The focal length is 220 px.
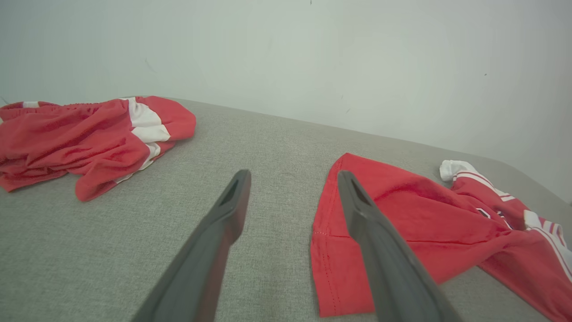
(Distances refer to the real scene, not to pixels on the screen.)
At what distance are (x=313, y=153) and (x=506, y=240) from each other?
24.6cm

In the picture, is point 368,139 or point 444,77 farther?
point 444,77

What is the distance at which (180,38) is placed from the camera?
56.6 cm

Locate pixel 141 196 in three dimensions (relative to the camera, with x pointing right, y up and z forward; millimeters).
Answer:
(-148, -44, 225)

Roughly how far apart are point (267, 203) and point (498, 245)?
241 millimetres

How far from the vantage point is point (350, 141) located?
16.92 inches

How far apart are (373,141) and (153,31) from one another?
60.8cm

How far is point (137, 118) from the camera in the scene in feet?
1.01

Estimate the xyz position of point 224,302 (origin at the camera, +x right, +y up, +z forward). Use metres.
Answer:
(-0.046, -0.115, 0.167)

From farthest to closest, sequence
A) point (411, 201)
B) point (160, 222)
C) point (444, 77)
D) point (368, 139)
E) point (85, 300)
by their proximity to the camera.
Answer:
point (444, 77)
point (368, 139)
point (411, 201)
point (160, 222)
point (85, 300)

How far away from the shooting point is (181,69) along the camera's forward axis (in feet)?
1.98

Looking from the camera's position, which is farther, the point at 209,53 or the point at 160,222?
the point at 209,53

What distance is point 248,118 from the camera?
0.43m

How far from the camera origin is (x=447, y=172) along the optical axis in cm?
35.8

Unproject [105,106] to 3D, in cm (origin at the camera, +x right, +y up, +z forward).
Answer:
(-24.6, 6.6, 29.5)

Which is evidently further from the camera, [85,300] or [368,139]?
[368,139]

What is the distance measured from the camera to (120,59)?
584 millimetres

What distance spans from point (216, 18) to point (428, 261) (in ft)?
2.10

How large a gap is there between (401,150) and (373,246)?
1.391 feet

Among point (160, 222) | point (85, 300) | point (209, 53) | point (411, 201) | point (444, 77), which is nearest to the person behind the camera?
point (85, 300)

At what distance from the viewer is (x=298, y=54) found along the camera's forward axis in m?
0.60

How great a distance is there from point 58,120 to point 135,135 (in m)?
0.09

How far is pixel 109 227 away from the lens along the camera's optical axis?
193 mm
